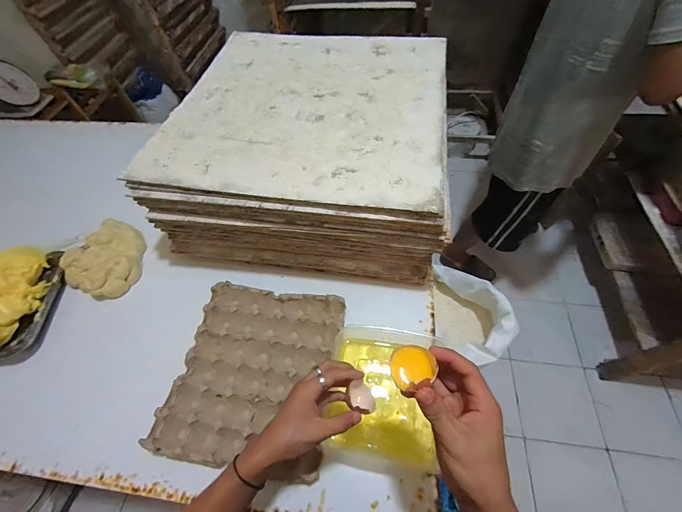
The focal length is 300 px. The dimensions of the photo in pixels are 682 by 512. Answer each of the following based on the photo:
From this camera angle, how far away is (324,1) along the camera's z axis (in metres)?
1.36

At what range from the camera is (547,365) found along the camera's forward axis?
122.8 centimetres

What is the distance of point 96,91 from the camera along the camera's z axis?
167.4 cm

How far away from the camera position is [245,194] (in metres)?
0.51

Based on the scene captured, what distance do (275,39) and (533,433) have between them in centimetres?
160.6

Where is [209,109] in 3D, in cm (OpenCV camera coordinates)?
(-29.0, -32.4, 65.2)

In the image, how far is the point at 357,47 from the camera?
762 millimetres

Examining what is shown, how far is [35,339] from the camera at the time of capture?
25.10 inches

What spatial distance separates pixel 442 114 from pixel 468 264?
1.08 meters

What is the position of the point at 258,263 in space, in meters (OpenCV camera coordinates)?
(-0.195, 0.017, 0.700)

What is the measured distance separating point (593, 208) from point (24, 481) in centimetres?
270.1

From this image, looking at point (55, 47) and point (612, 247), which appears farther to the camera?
point (55, 47)

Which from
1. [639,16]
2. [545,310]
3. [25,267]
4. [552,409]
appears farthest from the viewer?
[545,310]

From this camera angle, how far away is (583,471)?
1.05 metres

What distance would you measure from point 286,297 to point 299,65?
0.57 meters

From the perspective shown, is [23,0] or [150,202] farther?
[23,0]

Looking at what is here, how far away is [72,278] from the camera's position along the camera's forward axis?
69.4 centimetres

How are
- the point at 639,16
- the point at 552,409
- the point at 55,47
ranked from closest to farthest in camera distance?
the point at 639,16 → the point at 552,409 → the point at 55,47

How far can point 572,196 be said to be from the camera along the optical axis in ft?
4.96

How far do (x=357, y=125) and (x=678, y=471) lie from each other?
5.266ft

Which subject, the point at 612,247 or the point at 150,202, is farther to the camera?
the point at 612,247

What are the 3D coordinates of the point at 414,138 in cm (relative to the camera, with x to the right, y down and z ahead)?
(13.8, -22.0, 55.4)

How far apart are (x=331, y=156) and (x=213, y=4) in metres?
2.14
